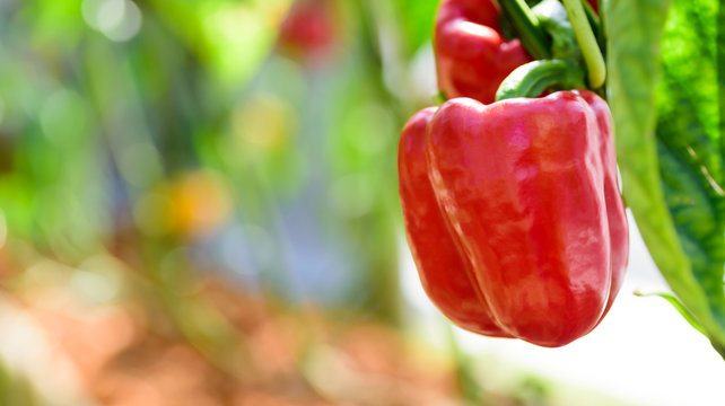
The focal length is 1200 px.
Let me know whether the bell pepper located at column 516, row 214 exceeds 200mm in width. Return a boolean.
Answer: False
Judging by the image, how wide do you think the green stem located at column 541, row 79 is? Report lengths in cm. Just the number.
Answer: 1.1
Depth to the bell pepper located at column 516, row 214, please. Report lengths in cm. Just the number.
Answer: 44.5
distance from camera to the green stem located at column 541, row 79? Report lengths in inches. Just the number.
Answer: 17.2
